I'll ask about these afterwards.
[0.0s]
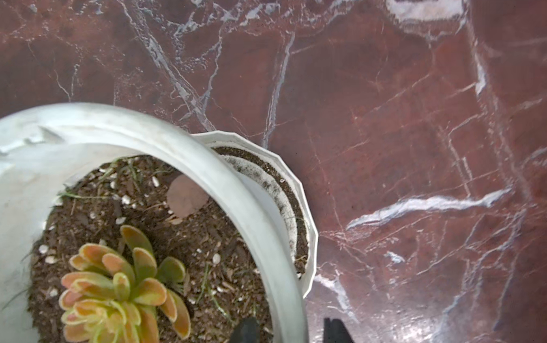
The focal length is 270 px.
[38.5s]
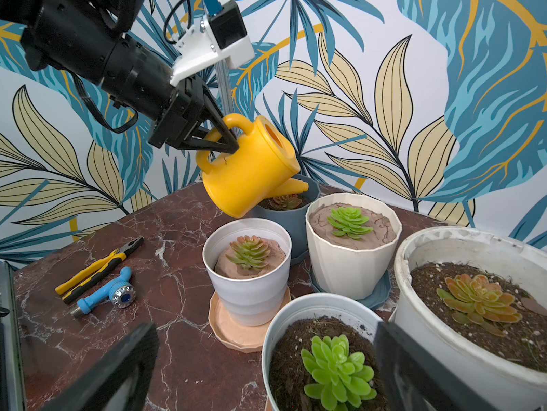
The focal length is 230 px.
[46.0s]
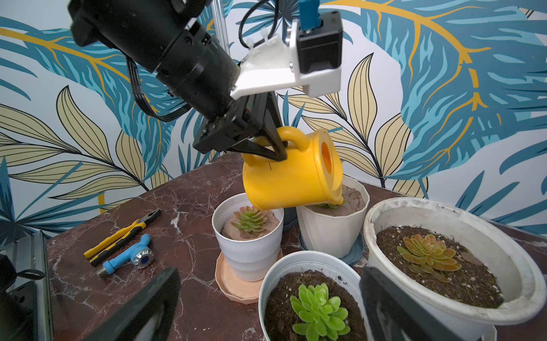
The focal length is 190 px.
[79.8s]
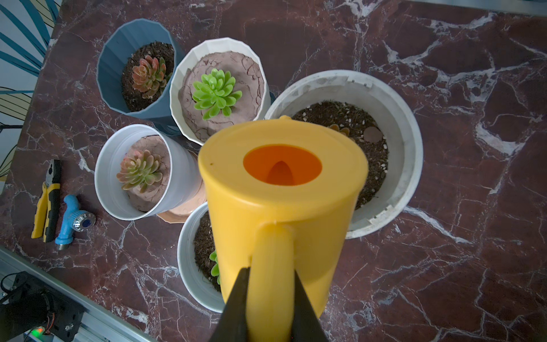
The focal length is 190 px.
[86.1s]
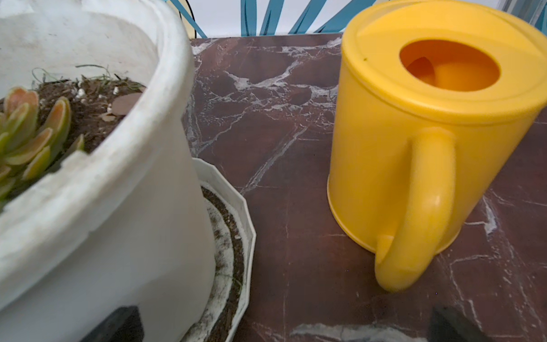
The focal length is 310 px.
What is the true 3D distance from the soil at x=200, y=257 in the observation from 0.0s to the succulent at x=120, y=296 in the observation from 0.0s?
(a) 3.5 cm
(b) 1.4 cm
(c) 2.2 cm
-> a
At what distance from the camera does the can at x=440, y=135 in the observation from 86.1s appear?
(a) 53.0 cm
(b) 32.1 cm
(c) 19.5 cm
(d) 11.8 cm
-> d
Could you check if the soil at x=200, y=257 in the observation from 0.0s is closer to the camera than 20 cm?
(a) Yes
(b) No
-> a
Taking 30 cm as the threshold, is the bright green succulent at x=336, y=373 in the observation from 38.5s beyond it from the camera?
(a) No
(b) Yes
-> a
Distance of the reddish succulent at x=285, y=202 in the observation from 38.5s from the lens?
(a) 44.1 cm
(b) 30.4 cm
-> a
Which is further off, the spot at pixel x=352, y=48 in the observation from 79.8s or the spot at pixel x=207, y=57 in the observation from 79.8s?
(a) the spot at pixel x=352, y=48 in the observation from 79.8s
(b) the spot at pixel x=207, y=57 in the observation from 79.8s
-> a
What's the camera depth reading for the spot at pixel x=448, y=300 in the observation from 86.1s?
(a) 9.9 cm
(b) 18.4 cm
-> b
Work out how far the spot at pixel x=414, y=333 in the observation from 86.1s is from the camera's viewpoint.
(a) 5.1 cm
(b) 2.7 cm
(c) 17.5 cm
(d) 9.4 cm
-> c
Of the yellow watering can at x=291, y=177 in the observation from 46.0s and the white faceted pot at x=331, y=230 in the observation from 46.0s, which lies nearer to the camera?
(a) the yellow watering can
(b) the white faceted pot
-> a
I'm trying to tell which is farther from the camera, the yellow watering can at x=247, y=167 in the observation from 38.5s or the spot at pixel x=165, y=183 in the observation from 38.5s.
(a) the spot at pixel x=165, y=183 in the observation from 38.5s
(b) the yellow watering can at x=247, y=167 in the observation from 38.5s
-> a
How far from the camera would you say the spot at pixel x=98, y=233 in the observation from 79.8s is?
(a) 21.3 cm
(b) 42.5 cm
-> b
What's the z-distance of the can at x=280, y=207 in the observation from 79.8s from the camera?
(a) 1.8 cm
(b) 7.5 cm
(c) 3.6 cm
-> b
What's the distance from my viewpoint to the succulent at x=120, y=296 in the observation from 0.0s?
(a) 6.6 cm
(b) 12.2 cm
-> b
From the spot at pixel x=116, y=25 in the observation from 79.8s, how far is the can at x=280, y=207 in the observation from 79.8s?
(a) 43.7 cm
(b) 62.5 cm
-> b
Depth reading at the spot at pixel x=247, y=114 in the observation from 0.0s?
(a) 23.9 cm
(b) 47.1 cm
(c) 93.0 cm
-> a
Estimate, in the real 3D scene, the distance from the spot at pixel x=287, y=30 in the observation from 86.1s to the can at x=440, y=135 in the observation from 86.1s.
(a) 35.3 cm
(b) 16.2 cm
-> a
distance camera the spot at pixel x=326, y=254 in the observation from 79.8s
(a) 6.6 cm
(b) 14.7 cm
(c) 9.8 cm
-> c
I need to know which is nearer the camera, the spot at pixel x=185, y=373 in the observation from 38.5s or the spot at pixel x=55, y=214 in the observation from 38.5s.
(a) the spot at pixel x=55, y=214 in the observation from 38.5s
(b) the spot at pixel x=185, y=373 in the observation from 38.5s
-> b
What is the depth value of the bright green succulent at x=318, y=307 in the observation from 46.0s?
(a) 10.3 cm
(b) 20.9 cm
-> b
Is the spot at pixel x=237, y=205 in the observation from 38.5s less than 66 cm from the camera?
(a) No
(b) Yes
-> b
